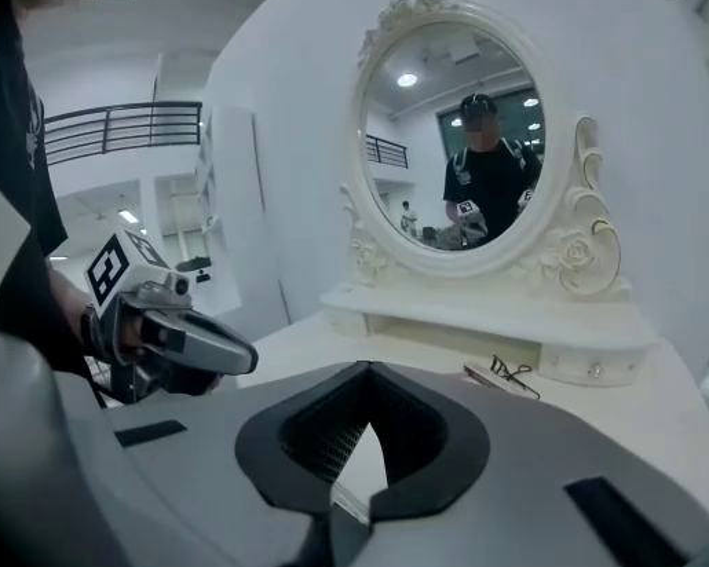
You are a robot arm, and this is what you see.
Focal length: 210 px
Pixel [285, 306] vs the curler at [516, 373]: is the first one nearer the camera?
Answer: no
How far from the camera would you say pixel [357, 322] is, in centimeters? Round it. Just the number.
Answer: 54
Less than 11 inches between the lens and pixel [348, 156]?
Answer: no
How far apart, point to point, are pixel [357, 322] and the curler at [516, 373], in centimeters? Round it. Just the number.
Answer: 37
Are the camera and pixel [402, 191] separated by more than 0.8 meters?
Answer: no
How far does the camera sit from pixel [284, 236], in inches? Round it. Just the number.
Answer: 41
